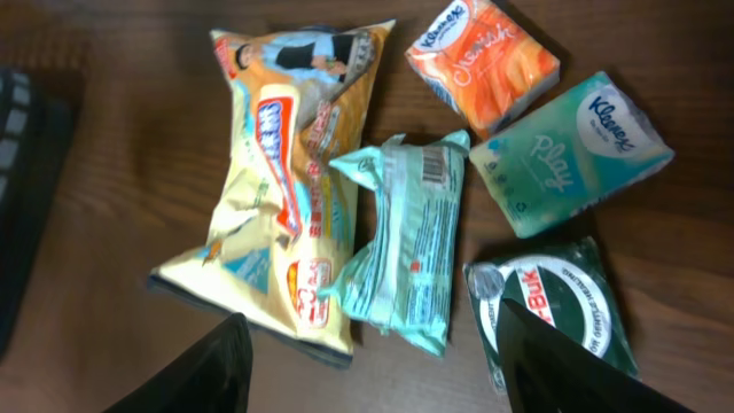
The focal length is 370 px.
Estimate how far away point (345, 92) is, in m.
0.215
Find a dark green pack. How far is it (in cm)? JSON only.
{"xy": [554, 275], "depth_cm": 17.1}
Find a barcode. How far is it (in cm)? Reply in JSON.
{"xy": [434, 162], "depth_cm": 20.4}
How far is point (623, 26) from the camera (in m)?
0.200
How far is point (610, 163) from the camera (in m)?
0.166
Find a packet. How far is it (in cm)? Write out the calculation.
Location: (299, 73)
Edges: (250, 320), (287, 32)
Span in the image = √((287 - 250)² + (320 - 32)²) = 290 px
Physical span ≈ 17.5 cm
Distance = focal length × physical span / span in the image = 370 × 17.5 / 290 = 22.3 cm
